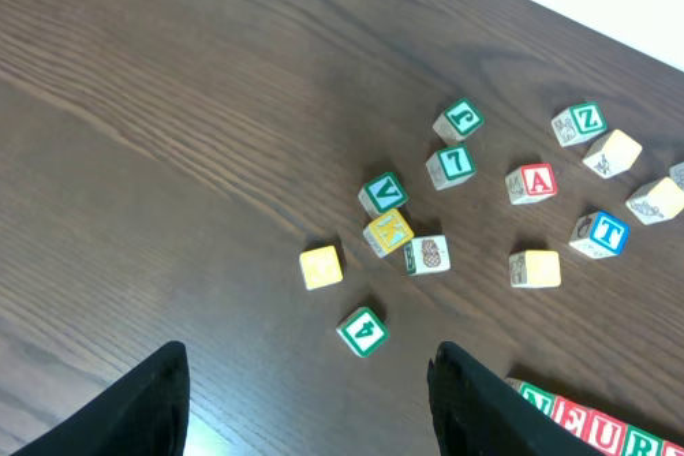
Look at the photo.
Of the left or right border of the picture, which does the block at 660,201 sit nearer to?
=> right
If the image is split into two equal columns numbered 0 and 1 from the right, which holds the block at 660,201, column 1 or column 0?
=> column 0
